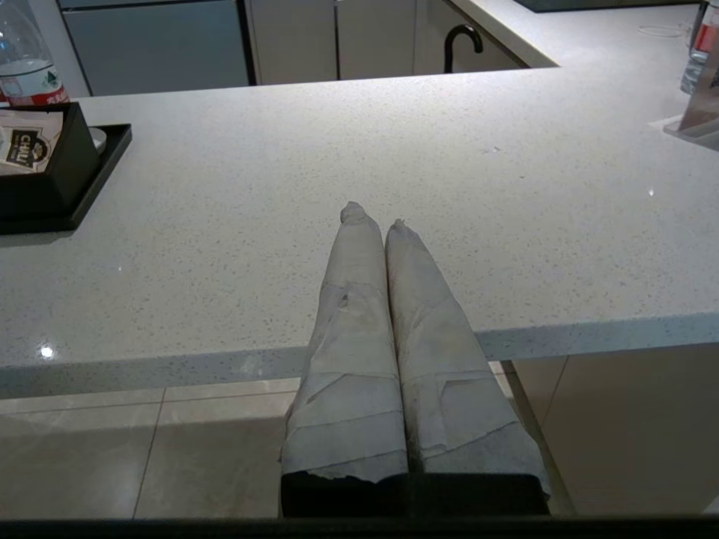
quick q: pixel (240, 245) under 0.9 m from the cam? Answer yes or no. Answer: Yes
Less than 0.6 m from the camera: is that where pixel (641, 334) is? Answer yes or no. Answer: Yes
When you look at this picture and think about how far things are from the camera, which would you say is nearer, pixel (505, 216) or pixel (646, 106)? Answer: Pixel (505, 216) is closer to the camera.
Which of these two is further from the camera: pixel (631, 501), pixel (580, 335)? Answer: Pixel (631, 501) lies farther out.
